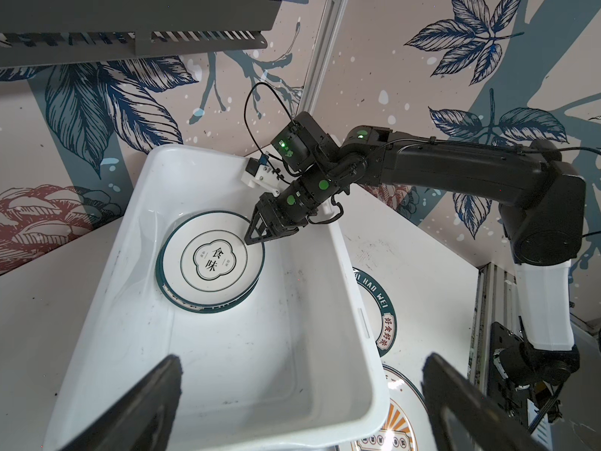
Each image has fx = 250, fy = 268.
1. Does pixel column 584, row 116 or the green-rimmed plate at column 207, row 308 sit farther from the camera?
Pixel column 584, row 116 is more distant.
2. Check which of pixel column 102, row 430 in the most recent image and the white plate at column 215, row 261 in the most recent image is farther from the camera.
Looks like the white plate at column 215, row 261 in the most recent image.
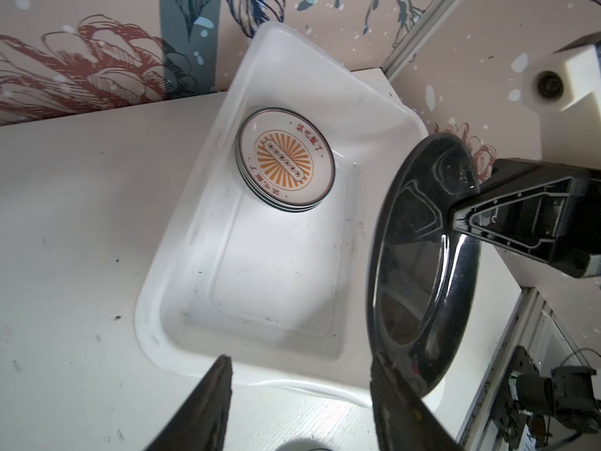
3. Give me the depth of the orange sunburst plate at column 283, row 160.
Its depth is about 43.8 centimetres.
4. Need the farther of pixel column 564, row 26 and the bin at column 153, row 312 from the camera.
That would be pixel column 564, row 26.
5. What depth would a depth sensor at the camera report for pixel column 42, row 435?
Depth: 24.2 centimetres.
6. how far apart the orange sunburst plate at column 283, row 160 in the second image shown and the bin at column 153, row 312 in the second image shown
Around 31.0 centimetres, point to point.
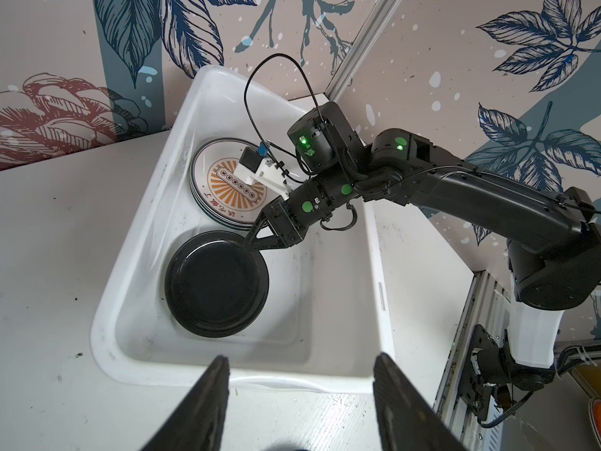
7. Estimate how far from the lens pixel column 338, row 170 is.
33.9 centimetres from the camera.
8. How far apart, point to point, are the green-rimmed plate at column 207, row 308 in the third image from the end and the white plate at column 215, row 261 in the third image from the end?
My estimate is 9.0 centimetres.
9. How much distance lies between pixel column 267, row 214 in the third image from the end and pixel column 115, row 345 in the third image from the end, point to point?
About 24.8 centimetres, straight-line.
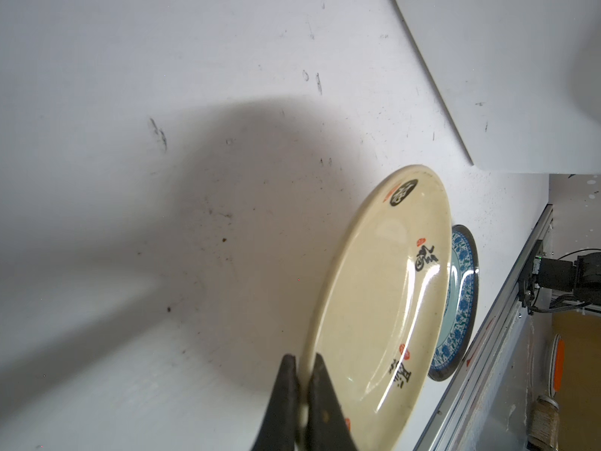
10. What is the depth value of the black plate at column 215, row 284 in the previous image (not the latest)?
Looks like 39.4 centimetres.
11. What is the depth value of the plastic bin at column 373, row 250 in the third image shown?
Close to 38.6 centimetres.
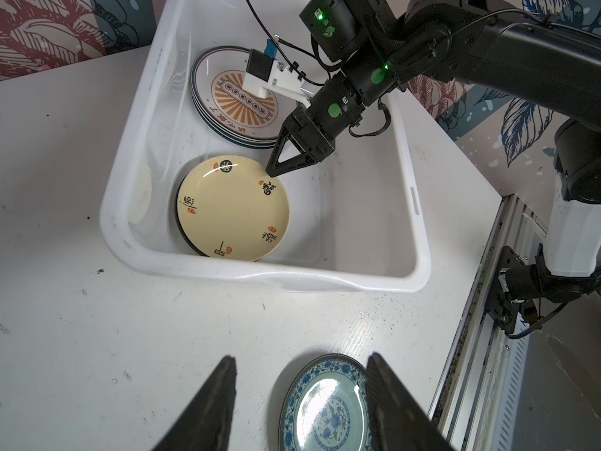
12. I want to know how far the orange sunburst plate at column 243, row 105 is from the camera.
Roughly 41.5 centimetres.
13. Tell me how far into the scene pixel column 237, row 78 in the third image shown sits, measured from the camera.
It's about 41.8 centimetres away.
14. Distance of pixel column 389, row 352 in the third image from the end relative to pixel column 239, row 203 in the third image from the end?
Around 32.1 centimetres.
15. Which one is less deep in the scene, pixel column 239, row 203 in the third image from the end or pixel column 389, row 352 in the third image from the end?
I'd say pixel column 389, row 352 in the third image from the end.
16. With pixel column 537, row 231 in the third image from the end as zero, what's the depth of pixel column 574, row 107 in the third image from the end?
Around 23.4 centimetres, I think.
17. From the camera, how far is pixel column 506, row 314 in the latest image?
Somewhere near 51.8 centimetres.
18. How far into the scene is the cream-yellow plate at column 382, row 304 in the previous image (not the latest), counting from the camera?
About 15.5 centimetres.
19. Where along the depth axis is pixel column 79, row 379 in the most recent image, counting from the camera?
Around 25.2 centimetres.
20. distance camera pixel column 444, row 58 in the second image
The depth is 66.3 centimetres.
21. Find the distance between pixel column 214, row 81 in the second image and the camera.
I'd say 45.4 centimetres.
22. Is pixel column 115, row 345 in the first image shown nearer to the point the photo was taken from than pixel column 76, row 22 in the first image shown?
no
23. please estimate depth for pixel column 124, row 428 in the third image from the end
Maybe 29.0 centimetres.
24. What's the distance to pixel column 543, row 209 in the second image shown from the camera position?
Its depth is about 18.6 centimetres.
